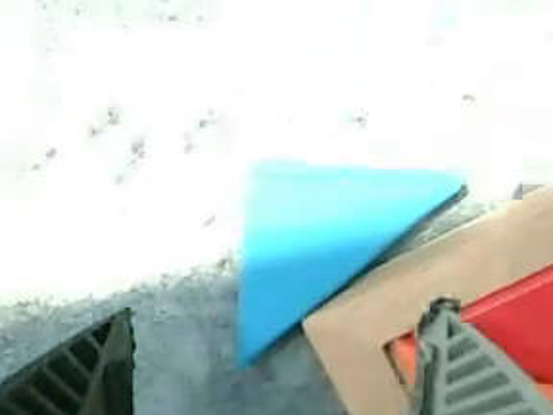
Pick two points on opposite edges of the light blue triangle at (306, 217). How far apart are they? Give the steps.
Physical size ≈ 2.4 cm
Edge pixels: (263, 164), (354, 276)
Apparent size = √((354 − 263)² + (276 − 164)²) = 144 px
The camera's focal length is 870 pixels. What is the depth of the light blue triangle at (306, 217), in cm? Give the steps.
Distance = focal length × physical size ÷ apparent size = 870 × 2.4 ÷ 144 = 14.5 cm
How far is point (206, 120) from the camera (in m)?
0.145
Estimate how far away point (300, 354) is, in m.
0.154
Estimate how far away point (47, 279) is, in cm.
15.5
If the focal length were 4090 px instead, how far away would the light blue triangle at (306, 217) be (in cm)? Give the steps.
Distance = focal length × physical size ÷ apparent size = 4090 × 2.4 ÷ 144 = 68.2 cm
